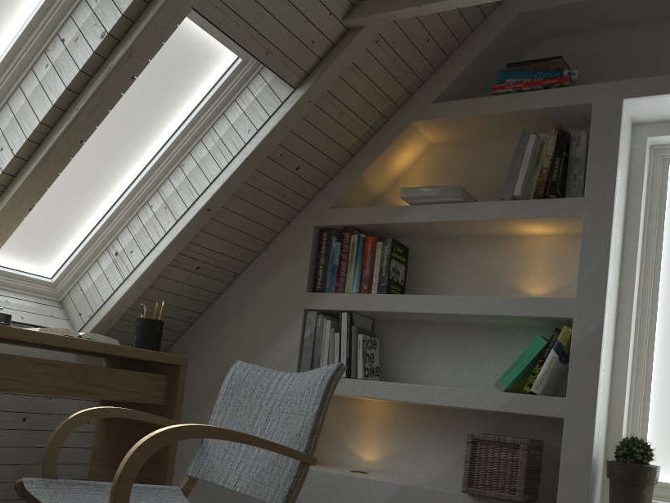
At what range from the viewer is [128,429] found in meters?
2.49

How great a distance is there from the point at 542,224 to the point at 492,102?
47 centimetres

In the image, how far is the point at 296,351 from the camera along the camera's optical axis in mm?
2785

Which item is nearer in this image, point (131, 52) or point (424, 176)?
point (131, 52)

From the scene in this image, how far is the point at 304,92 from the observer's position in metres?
2.43

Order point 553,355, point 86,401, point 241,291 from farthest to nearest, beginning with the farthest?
point 241,291, point 86,401, point 553,355

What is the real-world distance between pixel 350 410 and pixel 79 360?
1.06m

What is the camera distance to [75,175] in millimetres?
2554

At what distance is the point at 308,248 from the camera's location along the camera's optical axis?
288 cm

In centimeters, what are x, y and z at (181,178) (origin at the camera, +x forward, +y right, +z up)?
(262, -54, 25)

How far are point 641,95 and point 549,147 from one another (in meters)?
0.32

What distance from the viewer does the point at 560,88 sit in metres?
2.50

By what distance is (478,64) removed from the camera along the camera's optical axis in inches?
108

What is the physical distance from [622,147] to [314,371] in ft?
4.55

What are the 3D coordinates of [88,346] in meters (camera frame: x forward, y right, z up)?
(2.11, -0.72, -0.28)

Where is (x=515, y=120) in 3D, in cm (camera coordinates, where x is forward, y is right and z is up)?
(264, 65, 46)

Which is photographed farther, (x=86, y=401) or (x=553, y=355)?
(x=86, y=401)

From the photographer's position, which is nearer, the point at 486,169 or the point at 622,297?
the point at 622,297

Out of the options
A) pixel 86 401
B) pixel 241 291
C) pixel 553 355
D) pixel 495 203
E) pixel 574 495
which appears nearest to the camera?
pixel 574 495

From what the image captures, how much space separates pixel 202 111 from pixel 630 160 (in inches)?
58.2

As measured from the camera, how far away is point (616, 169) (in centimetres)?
233

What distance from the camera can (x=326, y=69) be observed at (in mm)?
2406

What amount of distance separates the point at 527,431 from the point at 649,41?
142cm
